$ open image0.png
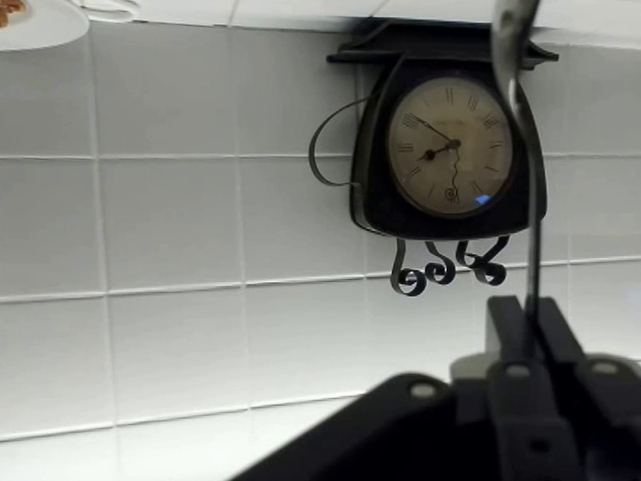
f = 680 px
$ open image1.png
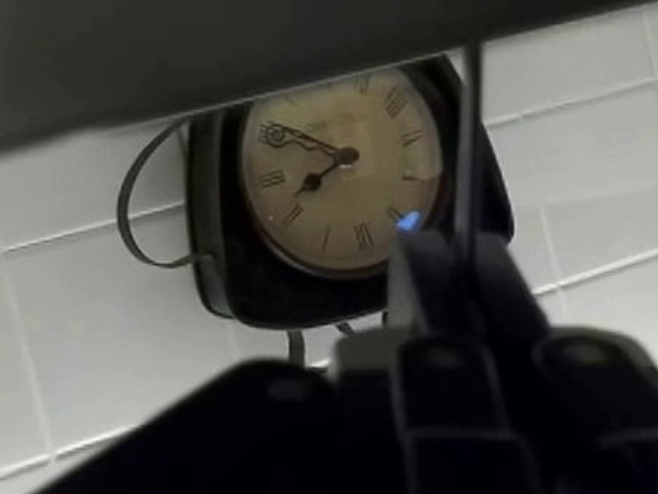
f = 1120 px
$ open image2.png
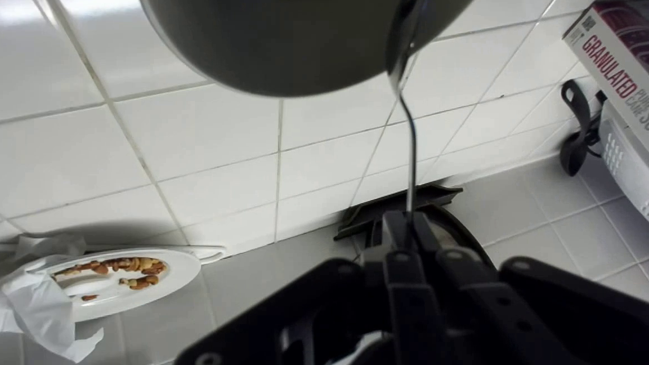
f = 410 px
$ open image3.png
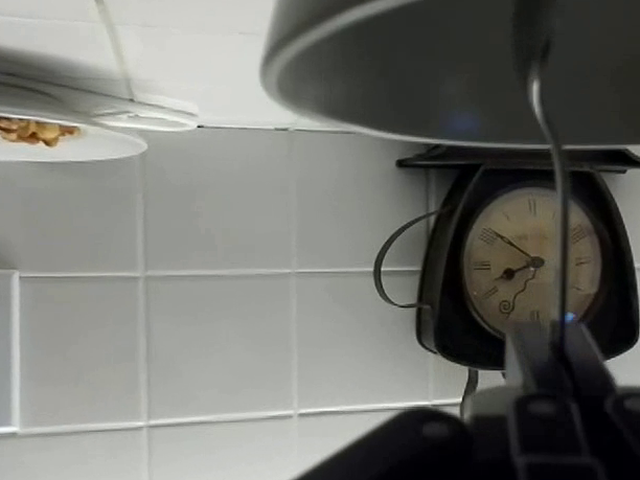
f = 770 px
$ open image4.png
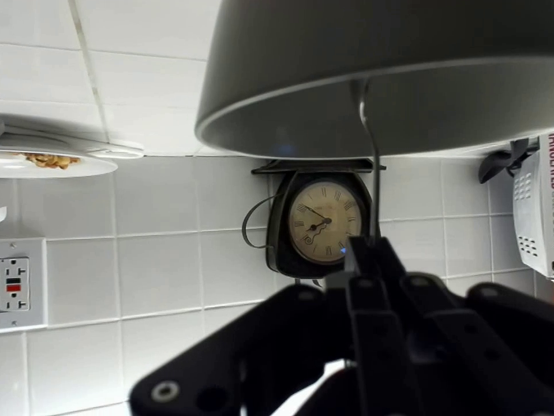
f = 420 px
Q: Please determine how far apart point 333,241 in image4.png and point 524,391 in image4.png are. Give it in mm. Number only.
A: 565
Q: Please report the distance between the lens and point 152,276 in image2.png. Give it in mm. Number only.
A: 488
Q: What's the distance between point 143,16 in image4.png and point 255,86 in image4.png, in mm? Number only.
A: 131
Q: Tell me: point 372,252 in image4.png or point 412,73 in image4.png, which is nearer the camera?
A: point 372,252 in image4.png
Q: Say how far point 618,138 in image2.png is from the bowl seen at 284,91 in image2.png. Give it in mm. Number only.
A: 521
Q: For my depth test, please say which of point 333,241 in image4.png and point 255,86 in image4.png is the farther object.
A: point 333,241 in image4.png
